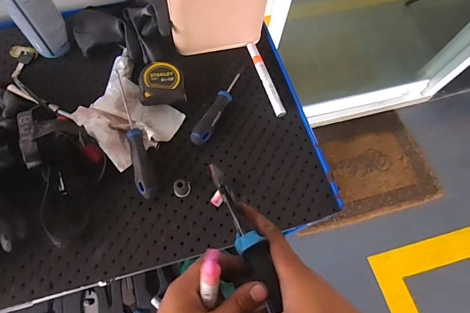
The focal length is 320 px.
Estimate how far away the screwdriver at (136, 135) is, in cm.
47.0
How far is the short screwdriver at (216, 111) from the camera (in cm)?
50.0
